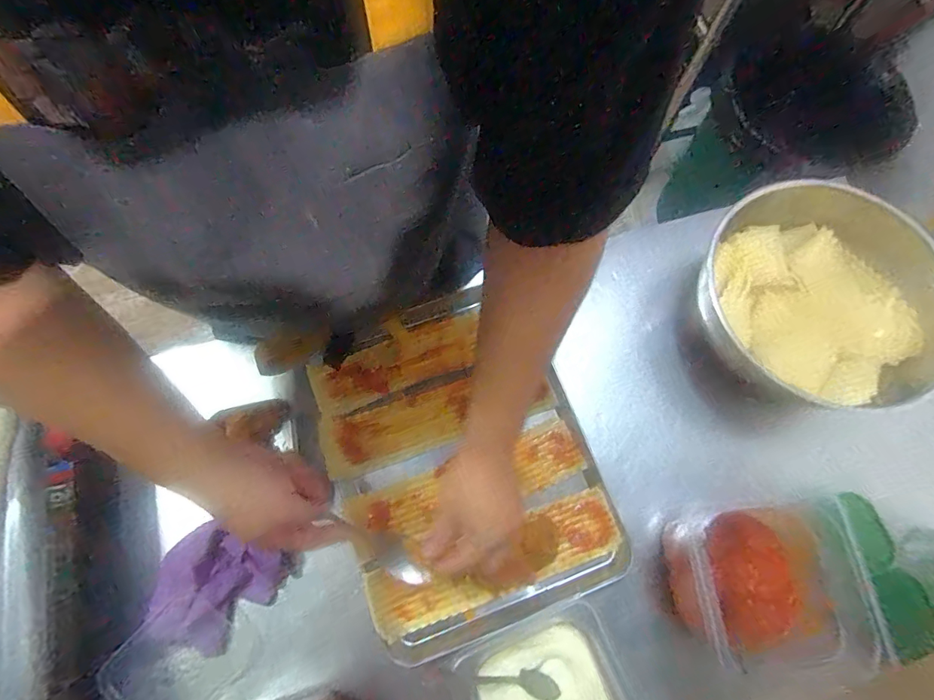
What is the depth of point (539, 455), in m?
0.538
